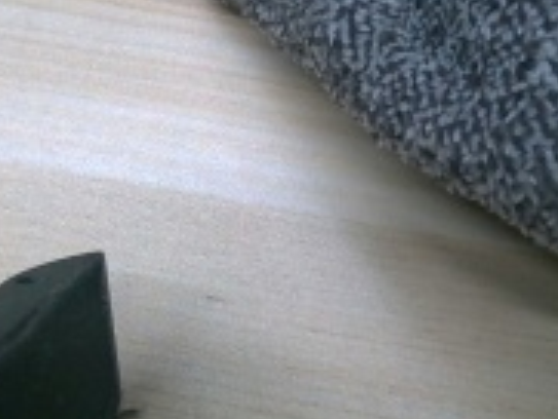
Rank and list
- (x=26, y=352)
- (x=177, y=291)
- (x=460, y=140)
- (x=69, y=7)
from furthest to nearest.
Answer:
(x=69, y=7), (x=177, y=291), (x=460, y=140), (x=26, y=352)

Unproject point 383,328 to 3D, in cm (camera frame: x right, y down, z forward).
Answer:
(1.7, 1.9, 10.3)

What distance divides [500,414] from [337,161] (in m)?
0.051

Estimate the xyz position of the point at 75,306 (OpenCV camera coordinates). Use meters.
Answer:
(-0.020, 0.010, 0.071)

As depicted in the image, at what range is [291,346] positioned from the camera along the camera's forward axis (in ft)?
0.337

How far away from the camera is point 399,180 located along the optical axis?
0.380ft

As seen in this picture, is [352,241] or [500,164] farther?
[352,241]

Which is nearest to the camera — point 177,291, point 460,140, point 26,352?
point 26,352

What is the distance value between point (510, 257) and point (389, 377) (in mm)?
29

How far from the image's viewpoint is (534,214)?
8.0 cm

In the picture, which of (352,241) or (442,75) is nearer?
(442,75)

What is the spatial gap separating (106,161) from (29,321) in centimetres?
6.1

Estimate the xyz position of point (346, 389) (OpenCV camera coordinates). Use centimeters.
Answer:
(1.0, 2.7, 9.8)

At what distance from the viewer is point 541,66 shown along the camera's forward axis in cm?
7.8

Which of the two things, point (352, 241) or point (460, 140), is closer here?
point (460, 140)

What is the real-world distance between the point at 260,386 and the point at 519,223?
45mm

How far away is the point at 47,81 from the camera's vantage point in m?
0.132

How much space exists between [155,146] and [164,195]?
11 mm

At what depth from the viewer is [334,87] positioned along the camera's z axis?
0.343 feet

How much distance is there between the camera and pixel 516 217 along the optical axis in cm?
8.3

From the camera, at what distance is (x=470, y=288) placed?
10.5cm

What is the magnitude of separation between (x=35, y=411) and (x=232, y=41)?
0.088 meters

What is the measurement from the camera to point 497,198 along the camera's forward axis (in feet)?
0.274
